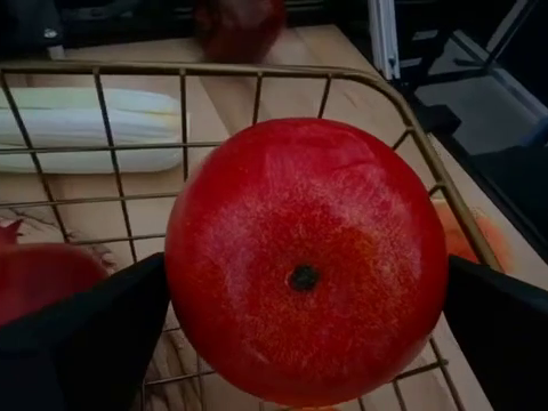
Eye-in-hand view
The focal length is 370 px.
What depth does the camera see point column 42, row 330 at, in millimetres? Around 61 mm.
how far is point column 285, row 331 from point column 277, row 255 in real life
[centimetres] Around 1.7 cm.
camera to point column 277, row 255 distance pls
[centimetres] Around 7.9 cm.
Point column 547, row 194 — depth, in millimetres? Around 379 mm.
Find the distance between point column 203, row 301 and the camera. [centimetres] Around 8.3 cm.
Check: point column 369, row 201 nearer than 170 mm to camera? Yes.
